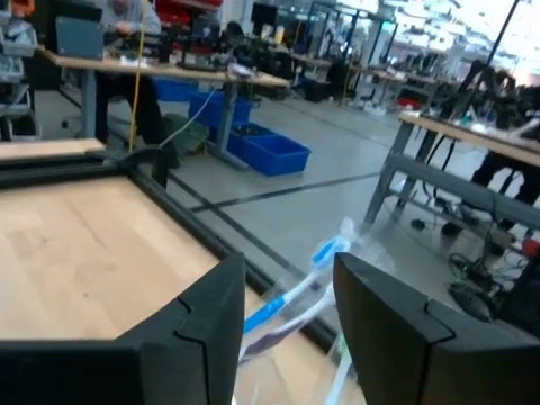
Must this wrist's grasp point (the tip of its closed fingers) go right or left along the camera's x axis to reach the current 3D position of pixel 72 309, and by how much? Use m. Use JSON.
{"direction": "left", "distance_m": 0.201}

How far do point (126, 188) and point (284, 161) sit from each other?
2.556 meters

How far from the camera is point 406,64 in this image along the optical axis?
518.7cm

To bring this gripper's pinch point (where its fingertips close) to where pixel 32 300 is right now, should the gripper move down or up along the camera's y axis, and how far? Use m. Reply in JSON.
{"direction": "down", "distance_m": 0.078}

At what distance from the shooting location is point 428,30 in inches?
196.66

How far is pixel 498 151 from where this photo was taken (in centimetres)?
207.6

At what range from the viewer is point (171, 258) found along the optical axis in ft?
1.510

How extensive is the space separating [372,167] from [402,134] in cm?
145.7

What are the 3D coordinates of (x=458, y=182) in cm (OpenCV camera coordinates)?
(117.5, -12.3, 232.0)

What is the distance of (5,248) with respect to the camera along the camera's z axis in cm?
40.1

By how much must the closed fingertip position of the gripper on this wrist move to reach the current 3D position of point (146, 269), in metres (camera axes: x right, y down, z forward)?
(-0.154, 0.061, 0.320)

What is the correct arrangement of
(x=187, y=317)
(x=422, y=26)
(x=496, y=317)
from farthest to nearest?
1. (x=422, y=26)
2. (x=496, y=317)
3. (x=187, y=317)

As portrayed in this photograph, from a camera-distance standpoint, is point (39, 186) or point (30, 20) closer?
point (39, 186)

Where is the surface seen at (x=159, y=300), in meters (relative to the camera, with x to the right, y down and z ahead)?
(-0.121, 0.107, 0.388)

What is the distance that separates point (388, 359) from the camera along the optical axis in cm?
7.3

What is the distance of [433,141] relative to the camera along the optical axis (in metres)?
2.794

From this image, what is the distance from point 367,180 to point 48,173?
3270mm

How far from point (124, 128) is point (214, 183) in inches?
35.46

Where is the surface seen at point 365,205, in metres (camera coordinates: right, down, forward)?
(0.767, 0.023, 2.993)

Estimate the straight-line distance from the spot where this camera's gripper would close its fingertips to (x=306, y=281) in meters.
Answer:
0.156

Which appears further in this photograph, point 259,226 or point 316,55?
point 316,55

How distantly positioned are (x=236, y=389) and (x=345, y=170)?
3448 mm

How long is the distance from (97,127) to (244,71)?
1.133m

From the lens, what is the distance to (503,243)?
92.90 inches

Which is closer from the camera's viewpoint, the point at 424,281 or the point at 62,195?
the point at 62,195

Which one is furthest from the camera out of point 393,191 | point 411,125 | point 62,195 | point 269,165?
point 269,165

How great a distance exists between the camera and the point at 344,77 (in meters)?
5.523
